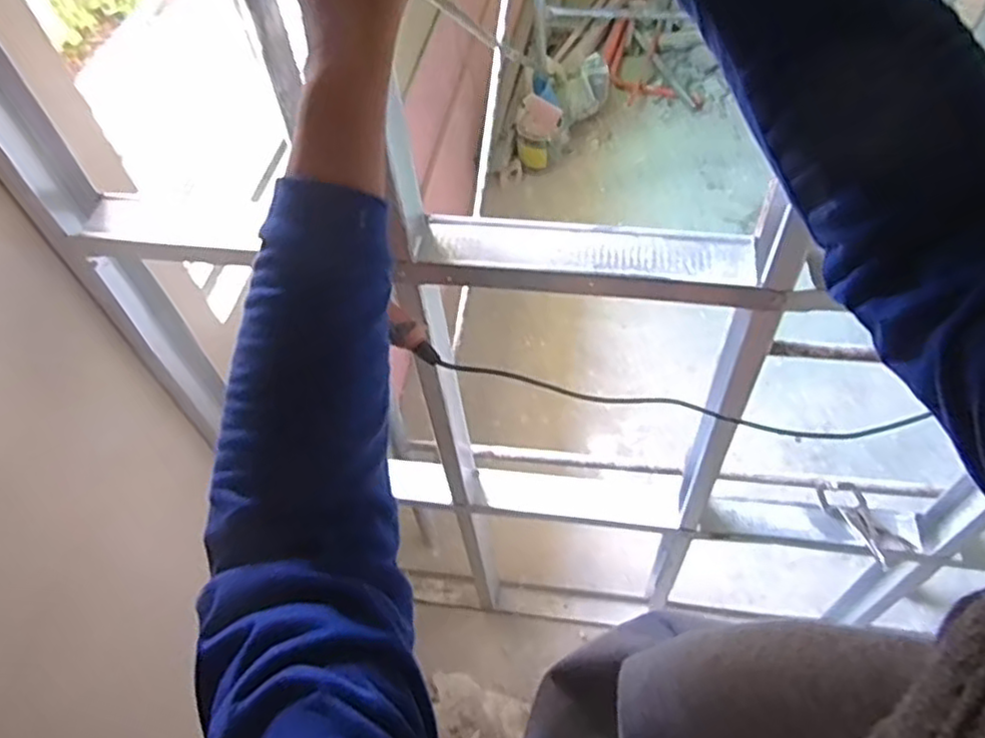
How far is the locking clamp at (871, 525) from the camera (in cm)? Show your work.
Edges: (819, 483), (901, 560)
Real span ≈ 19.2 cm
Span in the image = √((901 − 819)² + (560 − 483)²) = 112 px
Focal length ≈ 690 px
Depth = focal length × real span ÷ span in the image = 690 × 19.2 ÷ 112 = 118.3 cm
